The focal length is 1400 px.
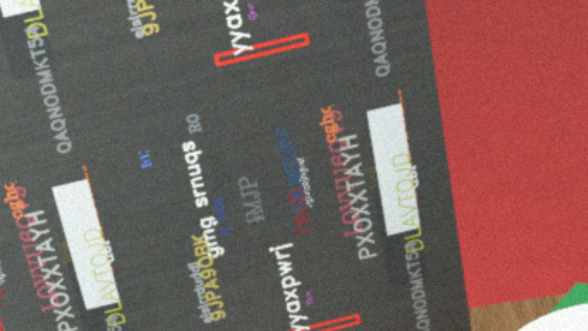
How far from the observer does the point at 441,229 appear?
64.5 centimetres

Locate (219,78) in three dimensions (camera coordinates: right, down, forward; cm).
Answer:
(-3.2, -3.7, 59.6)

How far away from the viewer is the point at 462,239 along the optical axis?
213.3 centimetres

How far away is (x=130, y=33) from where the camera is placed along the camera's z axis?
22.87 inches

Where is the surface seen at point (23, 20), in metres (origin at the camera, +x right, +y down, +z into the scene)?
(-0.110, -0.059, 0.570)

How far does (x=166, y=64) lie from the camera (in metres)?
0.59

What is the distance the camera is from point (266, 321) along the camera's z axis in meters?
0.65

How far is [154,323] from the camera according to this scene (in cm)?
63.7

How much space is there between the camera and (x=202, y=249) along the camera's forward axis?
626 mm

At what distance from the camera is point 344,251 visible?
0.64 metres

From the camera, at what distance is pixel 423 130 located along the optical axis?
62.3 centimetres
